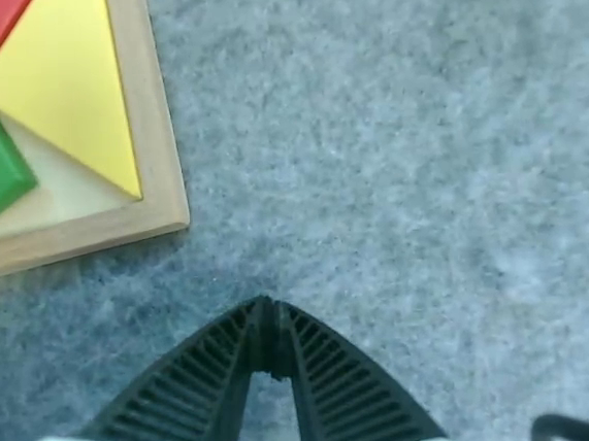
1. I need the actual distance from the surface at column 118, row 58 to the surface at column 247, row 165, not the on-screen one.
0.051 m.
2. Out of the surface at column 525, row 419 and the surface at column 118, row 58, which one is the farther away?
The surface at column 118, row 58.
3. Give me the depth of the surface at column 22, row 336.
0.146 m.
